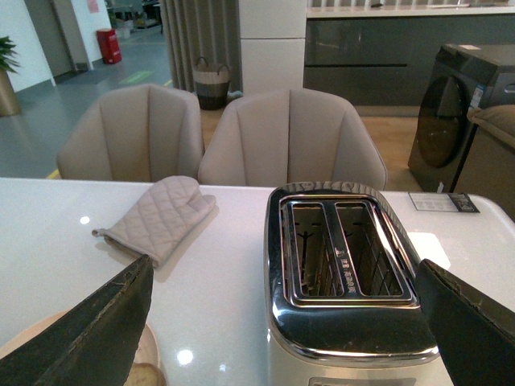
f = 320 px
The bread at (143, 374) is on the left or the right of the end effector?
left
Is the gripper going to be short of the toaster even after moving 70 mm in the direction it points? (Y/N)
Y
how far is the toaster off the gripper centerline, left or right, in mm? Digits only. Positive means right.
+65
How far back from the lens is the bread at (143, 374), in mm? Digits only.
364
